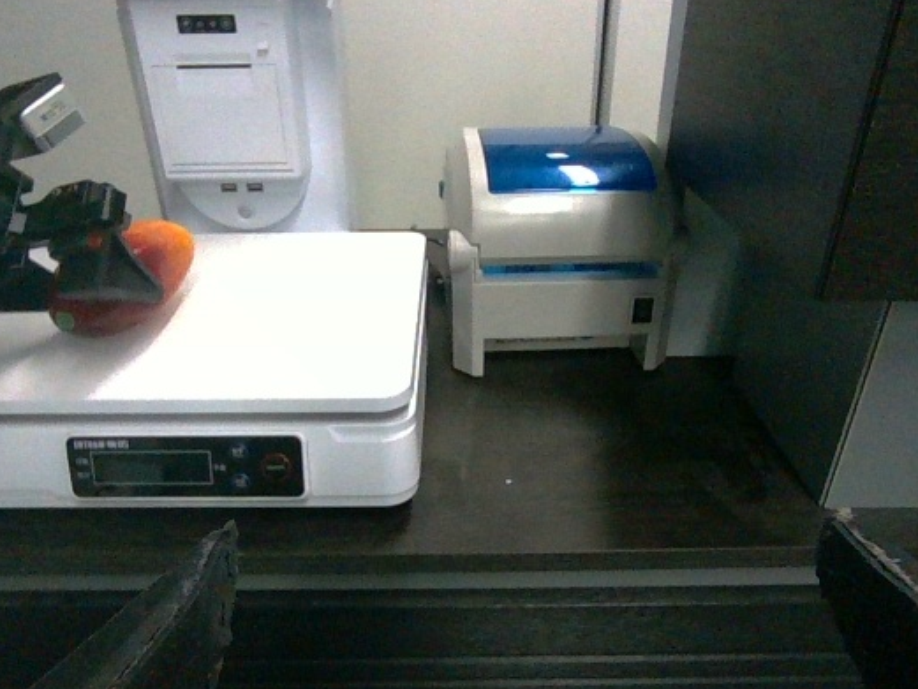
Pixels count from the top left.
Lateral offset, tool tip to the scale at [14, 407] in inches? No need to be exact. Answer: left: 10 in
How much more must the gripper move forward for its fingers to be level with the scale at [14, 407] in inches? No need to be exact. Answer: around 10 in
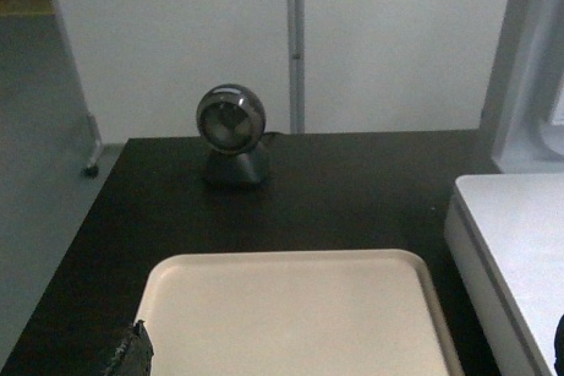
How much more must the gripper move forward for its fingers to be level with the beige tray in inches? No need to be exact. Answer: around 11 in
